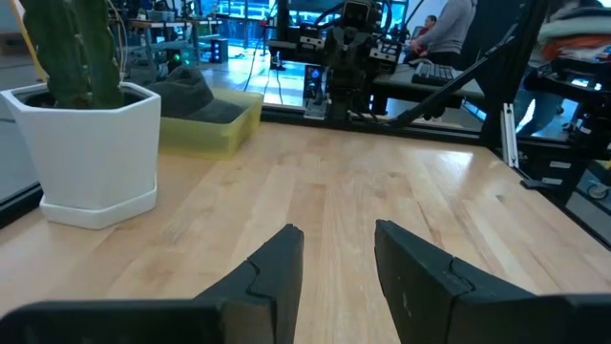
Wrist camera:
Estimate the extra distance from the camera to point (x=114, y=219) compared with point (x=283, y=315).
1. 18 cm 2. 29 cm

2. 29 cm

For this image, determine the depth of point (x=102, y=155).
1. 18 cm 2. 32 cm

2. 32 cm

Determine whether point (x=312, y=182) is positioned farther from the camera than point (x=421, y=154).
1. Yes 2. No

2. No

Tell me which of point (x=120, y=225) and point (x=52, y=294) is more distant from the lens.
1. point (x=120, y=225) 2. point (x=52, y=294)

1. point (x=120, y=225)

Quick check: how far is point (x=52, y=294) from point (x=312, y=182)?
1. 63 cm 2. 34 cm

2. 34 cm

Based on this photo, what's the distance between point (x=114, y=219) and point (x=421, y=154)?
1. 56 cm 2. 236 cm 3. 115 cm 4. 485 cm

1. 56 cm

